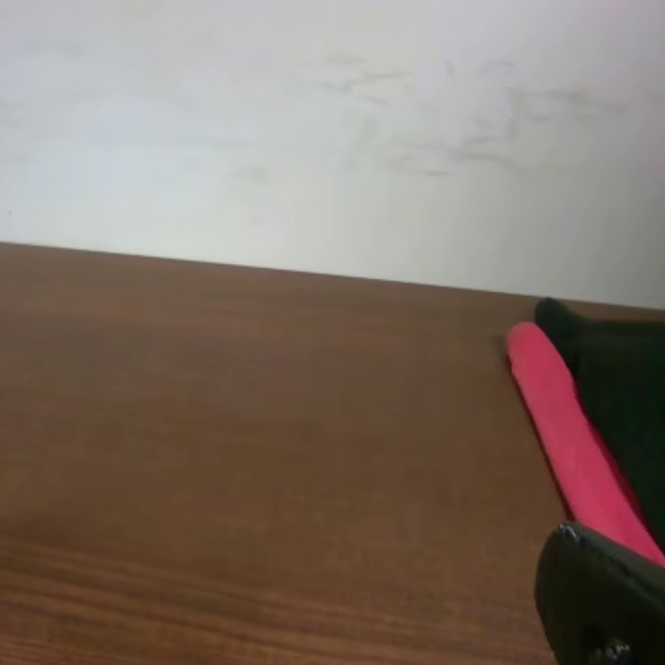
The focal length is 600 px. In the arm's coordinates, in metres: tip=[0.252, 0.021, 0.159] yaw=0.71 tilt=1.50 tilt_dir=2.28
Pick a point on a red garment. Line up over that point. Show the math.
Red garment: at (593, 488)
Where the gripper would land: below the picture
Gap right in the picture ≈ 0.209 m
Gap up in the picture ≈ 0.205 m
Picture right, in the arm's axes = (cos(yaw), sin(yaw)) = (cos(0.71), sin(0.71)) = (0.758, 0.652)
Picture up, in the arm's axes = (-sin(yaw), cos(yaw)) = (-0.652, 0.758)
Move = gap right · picture right + gap up · picture up = 0.209 · (0.758, 0.652) + 0.205 · (-0.652, 0.758) = (0.025, 0.292) m
Goal = tip + move = (0.252, 0.021) + (0.025, 0.292) = (0.277, 0.313) m
Distance to move = √(0.025² + 0.292²) = 0.293 m
Lined up before the move (within 0.02 m)? 0.293 ≥ 0.02, so no
